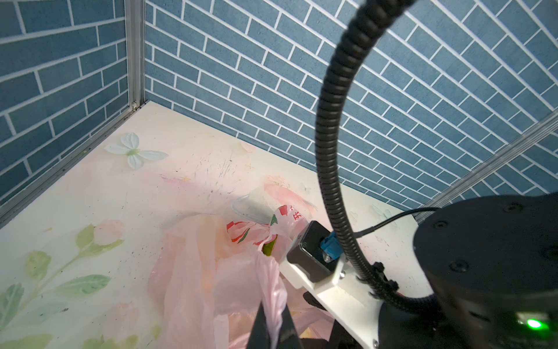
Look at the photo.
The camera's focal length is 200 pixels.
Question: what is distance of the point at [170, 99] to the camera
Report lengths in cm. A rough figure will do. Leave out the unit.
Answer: 62

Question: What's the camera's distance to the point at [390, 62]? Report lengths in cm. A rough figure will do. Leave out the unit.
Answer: 54

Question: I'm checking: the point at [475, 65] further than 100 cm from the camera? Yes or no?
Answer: no

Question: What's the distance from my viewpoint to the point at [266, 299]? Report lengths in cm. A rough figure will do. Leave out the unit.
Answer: 9

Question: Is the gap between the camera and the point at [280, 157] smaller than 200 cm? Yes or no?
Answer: yes

